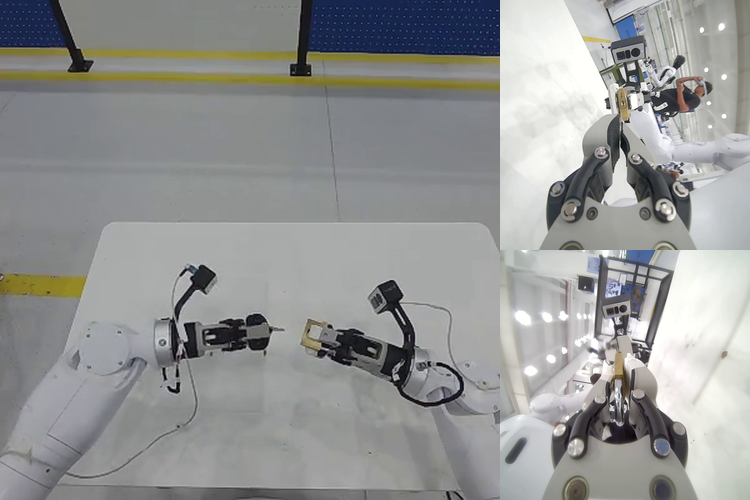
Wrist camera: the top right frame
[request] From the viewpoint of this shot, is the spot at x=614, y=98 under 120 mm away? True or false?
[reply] False.
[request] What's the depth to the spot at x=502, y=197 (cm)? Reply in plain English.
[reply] The distance from the camera to the spot at x=502, y=197 is 14.8 cm.
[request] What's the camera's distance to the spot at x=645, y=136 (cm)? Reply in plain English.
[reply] The z-distance from the camera to the spot at x=645, y=136 is 44.9 cm.
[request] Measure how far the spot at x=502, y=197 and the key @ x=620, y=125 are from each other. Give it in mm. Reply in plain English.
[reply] The real-world distance between the spot at x=502, y=197 and the key @ x=620, y=125 is approximately 184 mm.
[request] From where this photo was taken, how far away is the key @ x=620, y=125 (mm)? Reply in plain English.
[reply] The z-distance from the camera to the key @ x=620, y=125 is 127 mm.
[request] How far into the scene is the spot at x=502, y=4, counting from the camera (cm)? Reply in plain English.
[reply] Seen from the camera, the spot at x=502, y=4 lies at a depth of 20.9 cm.
